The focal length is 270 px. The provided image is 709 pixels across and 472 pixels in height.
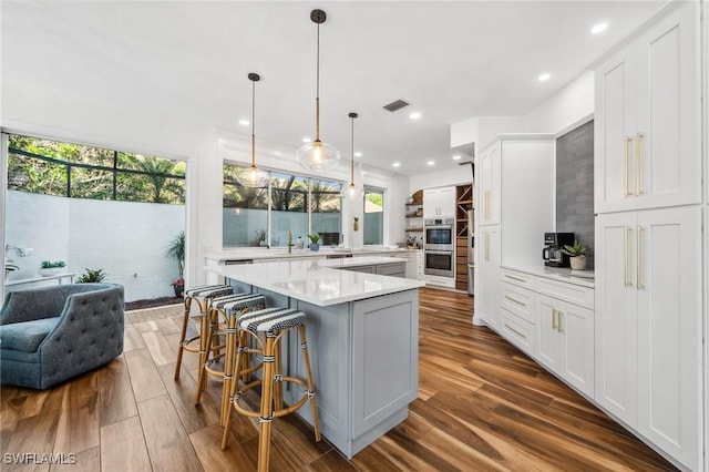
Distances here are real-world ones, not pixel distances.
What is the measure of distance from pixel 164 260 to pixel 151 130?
2853 millimetres

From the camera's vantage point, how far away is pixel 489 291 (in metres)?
3.59

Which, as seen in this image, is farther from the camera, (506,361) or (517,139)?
(517,139)

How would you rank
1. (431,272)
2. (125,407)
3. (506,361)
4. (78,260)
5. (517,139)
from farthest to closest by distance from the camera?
1. (431,272)
2. (78,260)
3. (517,139)
4. (506,361)
5. (125,407)

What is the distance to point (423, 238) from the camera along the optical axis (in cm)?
690

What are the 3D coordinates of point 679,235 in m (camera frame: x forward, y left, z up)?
(1.41, -1.67, 0.00)

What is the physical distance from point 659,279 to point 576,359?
0.93 m

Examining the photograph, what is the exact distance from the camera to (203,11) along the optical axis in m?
2.01

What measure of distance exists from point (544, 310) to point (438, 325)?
1.60 m

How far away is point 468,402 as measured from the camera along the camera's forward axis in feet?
6.68

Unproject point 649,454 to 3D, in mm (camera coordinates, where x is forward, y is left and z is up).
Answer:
(1552, -1676, -1242)

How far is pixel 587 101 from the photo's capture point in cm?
273

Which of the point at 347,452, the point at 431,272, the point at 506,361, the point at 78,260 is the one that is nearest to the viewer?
the point at 347,452

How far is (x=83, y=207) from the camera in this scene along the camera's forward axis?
4.76 meters

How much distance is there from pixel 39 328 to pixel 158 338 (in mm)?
1164

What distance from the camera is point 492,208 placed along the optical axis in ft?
11.5

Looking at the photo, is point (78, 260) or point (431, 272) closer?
point (78, 260)

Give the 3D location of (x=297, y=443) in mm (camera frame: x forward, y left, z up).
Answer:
(1621, 338, -1232)

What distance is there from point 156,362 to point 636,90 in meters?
4.30

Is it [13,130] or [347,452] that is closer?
[347,452]

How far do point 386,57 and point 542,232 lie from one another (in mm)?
2655

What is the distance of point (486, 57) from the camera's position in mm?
2555

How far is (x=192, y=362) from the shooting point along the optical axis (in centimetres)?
267
